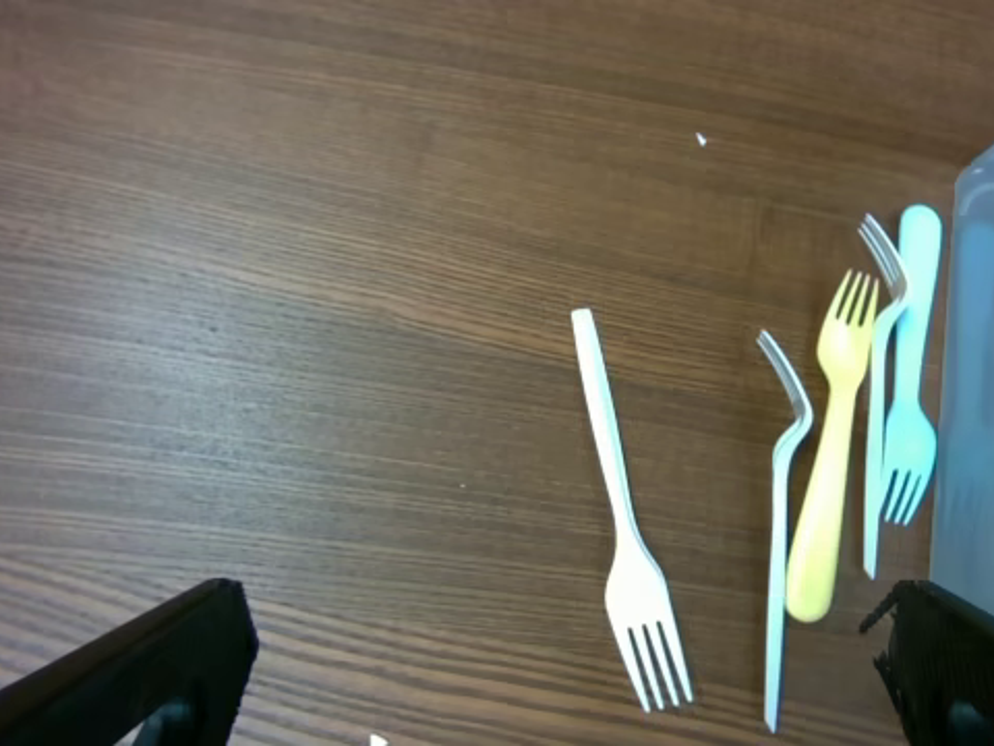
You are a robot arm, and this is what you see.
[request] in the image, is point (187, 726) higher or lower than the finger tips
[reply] Lower.
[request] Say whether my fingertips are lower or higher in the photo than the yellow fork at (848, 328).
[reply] Lower.
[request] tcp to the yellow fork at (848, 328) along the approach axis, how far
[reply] About 224 mm.
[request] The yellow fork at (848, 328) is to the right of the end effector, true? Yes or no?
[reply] Yes
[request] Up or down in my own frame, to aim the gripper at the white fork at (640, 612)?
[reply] Down.
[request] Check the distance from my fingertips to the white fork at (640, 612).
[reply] 195 mm.
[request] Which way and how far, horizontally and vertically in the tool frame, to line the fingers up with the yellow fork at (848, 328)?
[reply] Right: 129 mm; down: 48 mm.
